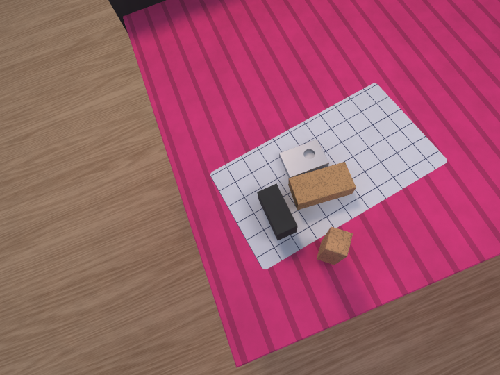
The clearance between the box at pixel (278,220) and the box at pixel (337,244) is 4.6 centimeters.
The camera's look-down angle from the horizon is 69°.
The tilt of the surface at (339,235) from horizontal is 0°.
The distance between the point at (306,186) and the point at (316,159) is 7.0 centimeters.
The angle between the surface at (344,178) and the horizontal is 0°.
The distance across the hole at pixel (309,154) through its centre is 2.2 centimeters.
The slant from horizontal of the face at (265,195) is 0°.
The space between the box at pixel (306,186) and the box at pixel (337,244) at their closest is 6.6 centimeters.
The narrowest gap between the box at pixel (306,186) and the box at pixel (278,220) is 1.9 centimeters.
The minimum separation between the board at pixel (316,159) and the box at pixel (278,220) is 3.5 centimeters.
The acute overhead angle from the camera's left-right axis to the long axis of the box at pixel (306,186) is 16°.
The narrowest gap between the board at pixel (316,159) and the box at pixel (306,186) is 0.8 centimeters.
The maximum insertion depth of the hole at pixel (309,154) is 0.9 centimeters.
